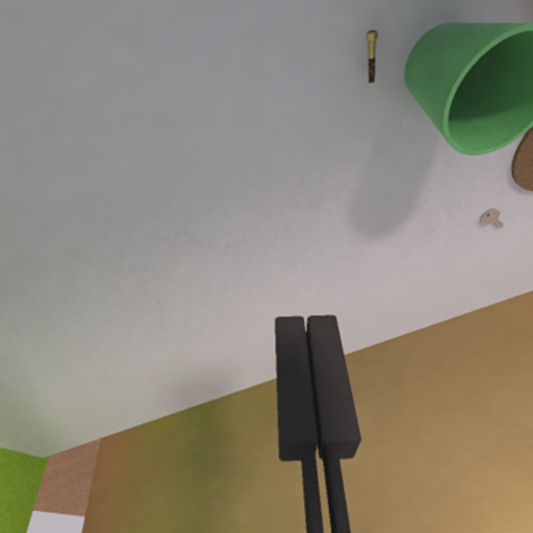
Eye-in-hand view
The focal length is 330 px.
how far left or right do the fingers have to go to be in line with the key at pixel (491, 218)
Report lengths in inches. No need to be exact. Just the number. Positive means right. +9
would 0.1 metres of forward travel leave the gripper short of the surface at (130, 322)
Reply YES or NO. YES
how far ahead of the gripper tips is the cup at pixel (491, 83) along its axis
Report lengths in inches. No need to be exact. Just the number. 7
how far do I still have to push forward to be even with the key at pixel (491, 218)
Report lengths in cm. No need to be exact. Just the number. 23
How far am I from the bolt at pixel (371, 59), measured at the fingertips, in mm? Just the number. 209
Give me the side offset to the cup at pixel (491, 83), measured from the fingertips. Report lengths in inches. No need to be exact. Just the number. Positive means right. +6
